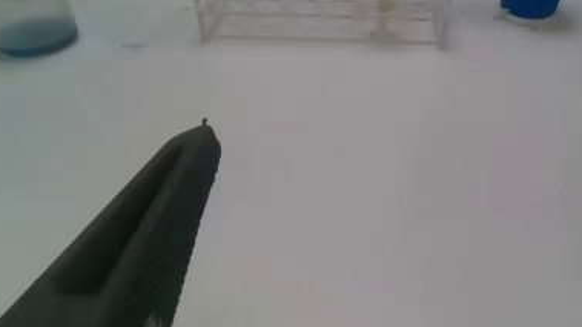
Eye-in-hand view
Input: Tell me: the spot at column 215, row 23 or the spot at column 507, row 131, which is nearer the camera?
A) the spot at column 215, row 23 B) the spot at column 507, row 131
Output: B)
Input: How far does the spot at column 390, row 257 lie from the point of view of this shot?
A) 60.3 cm B) 14.0 cm C) 29.0 cm
Output: C)
Input: distance camera the spot at column 289, row 184
A) 67.5 cm B) 17.5 cm C) 8.9 cm D) 34.3 cm
Output: D)
Input: The spot at column 228, row 89 is how far from the camera?
A) 4.5 cm B) 43.5 cm C) 9.6 cm D) 20.4 cm
Output: B)
Input: How far off is the spot at column 556, row 62 from whoever took this picture?
A) 87.2 cm B) 43.5 cm
Output: B)
Input: How much distance separates the camera from the spot at column 54, row 65?
A) 83.0 cm B) 142.7 cm C) 245.1 cm D) 48.3 cm
Output: D)
Input: From the spot at column 556, row 62, how far is the spot at column 228, row 89?
A) 56.1 cm B) 16.1 cm C) 104.5 cm D) 30.1 cm
Output: D)
